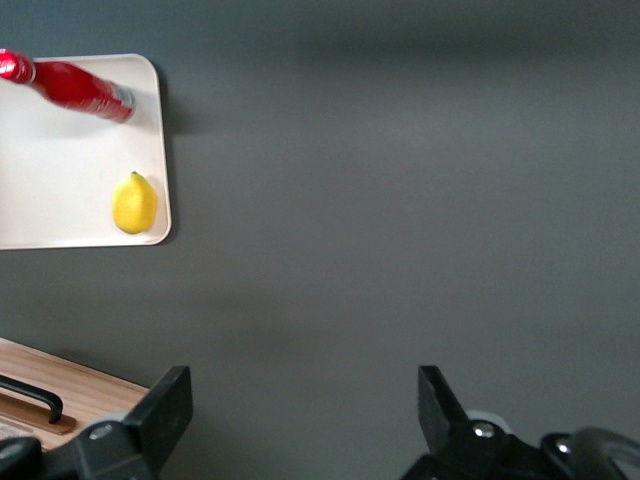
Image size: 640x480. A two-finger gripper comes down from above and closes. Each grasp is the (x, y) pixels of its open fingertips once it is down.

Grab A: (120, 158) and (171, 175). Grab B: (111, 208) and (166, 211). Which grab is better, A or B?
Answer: B

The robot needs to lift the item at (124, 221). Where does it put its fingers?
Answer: [[113, 186], [166, 205]]

